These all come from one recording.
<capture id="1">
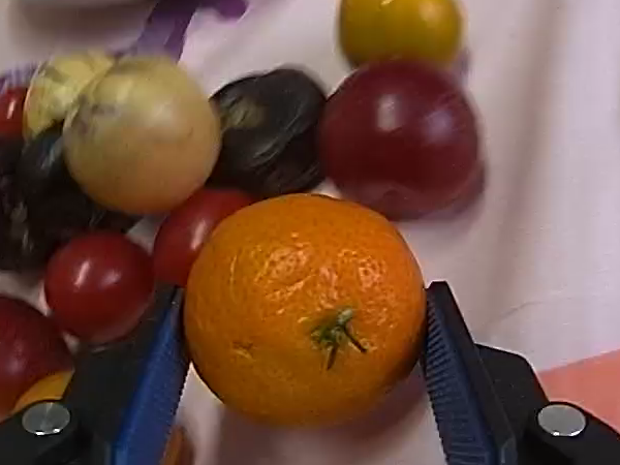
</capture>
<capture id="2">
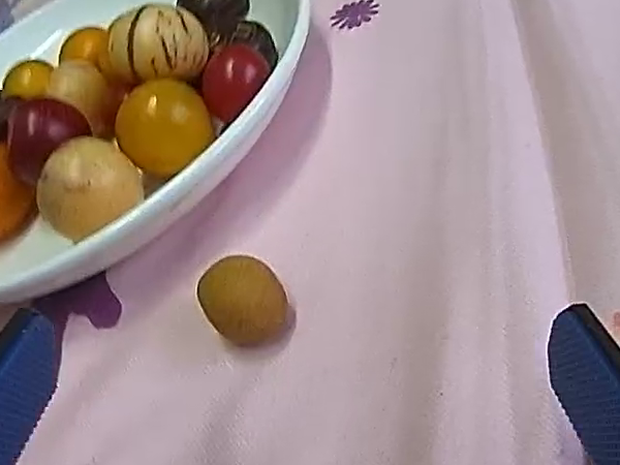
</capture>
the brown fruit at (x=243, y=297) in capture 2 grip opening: 2.5 cm
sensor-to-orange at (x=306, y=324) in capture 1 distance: 10.1 cm
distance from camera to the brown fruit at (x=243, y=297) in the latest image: 18.4 cm
